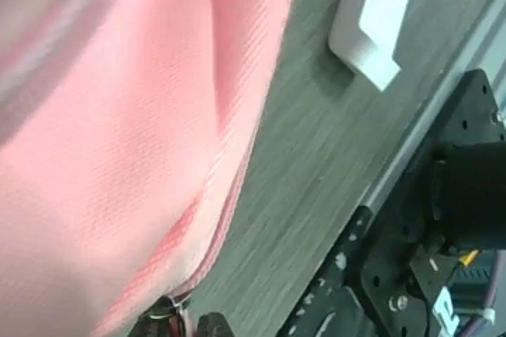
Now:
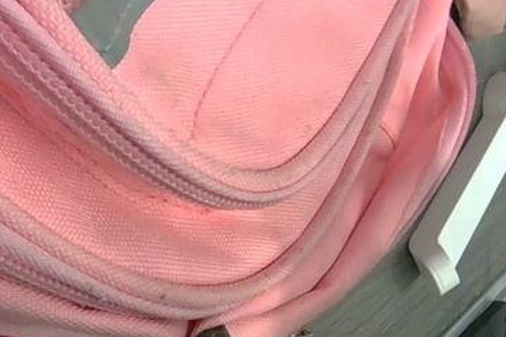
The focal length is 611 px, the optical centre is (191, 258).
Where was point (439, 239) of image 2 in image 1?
[360, 24]
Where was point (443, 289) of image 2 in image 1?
[381, 86]
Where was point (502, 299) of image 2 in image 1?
[475, 67]
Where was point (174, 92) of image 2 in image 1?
out of view
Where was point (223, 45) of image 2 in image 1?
out of view
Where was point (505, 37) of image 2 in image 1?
out of view
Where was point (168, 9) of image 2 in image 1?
out of view
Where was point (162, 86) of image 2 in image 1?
out of view
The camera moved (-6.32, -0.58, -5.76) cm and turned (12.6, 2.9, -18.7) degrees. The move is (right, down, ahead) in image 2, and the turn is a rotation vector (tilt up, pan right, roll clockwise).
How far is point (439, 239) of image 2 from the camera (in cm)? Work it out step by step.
Match in image 1: (360, 24)
Lens distortion: small
Corrected for the turn = (360, 24) rotated by (-12.6, -2.9, 18.7) degrees = (361, 225)
Parallax in x = 361 - 439 = -78 px
Pixels from centre = 361 - 191 = 170 px
Depth = (focal length × move right - pixels from centre × move ahead) / parallax = (611 × (-6.32) - 170 × (-5.76)) / (-78) = (-3861.52 - (-979.2)) / (-78) = -2882.32 / (-78) = 37.0 cm
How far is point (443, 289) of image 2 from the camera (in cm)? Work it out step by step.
Match in image 1: (381, 86)
Lens distortion: small
Corrected for the turn = (381, 86) rotated by (-12.6, -2.9, 18.7) degrees = (365, 285)
Parallax in x = 365 - 443 = -78 px
Pixels from centre = 365 - 191 = 174 px
Depth = (focal length × move right - pixels from centre × move ahead) / parallax = (611 × (-6.32) - 174 × (-5.76)) / (-78) = (-3861.52 - (-1002.24)) / (-78) = -2859.28 / (-78) = 36.7 cm
